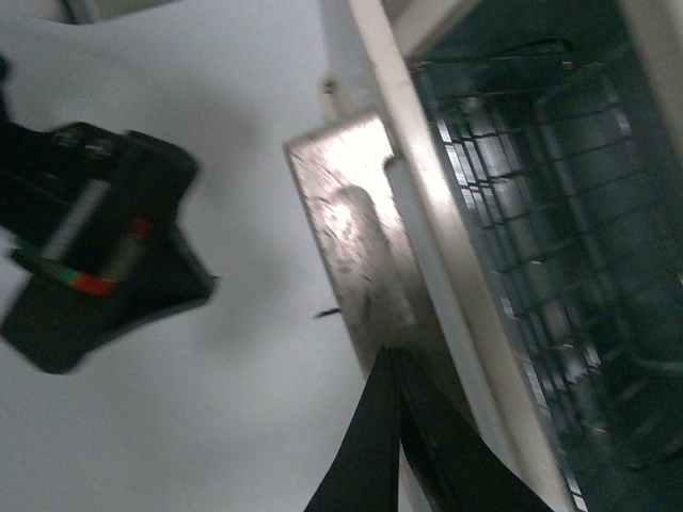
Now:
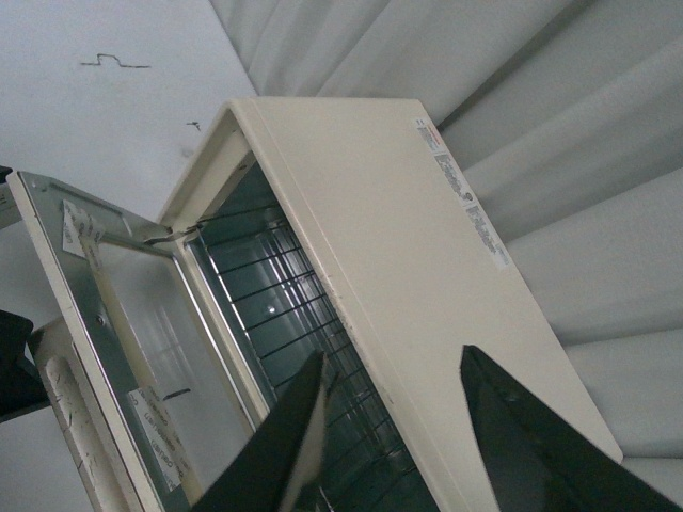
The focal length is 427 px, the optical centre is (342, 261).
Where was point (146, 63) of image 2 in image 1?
out of view
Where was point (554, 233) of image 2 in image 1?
out of view
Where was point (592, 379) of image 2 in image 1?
out of view
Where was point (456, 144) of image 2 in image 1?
out of view
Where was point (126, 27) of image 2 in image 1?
out of view
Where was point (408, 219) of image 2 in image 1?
out of view
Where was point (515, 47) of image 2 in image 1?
out of view
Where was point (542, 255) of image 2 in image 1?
out of view
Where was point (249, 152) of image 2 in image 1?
out of view
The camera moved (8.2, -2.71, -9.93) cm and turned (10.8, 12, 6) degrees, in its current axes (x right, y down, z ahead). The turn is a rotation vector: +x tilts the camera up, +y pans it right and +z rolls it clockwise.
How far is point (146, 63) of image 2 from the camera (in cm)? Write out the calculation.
In image 1: out of view, so can't triangulate
Estimated depth ~ 47.8 cm
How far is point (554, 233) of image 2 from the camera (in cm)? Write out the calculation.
In image 1: out of view, so can't triangulate
Estimated depth ~ 33.1 cm
